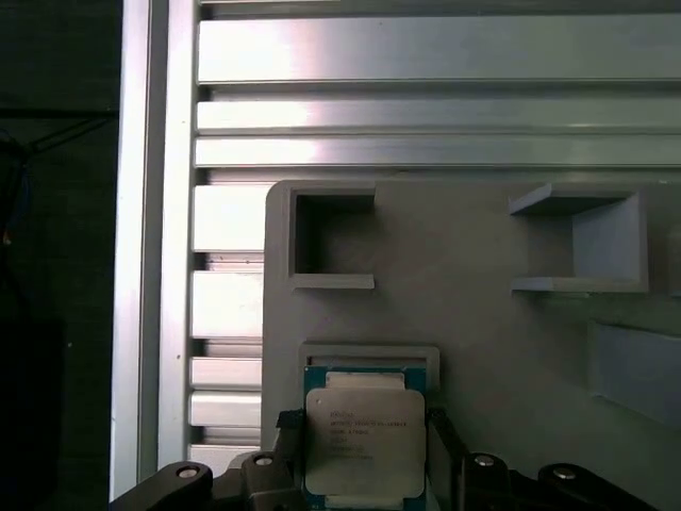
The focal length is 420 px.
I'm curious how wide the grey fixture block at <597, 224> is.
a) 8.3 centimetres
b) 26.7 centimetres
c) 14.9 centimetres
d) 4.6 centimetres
d) 4.6 centimetres
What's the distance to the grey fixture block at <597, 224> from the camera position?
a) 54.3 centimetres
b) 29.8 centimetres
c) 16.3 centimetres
c) 16.3 centimetres
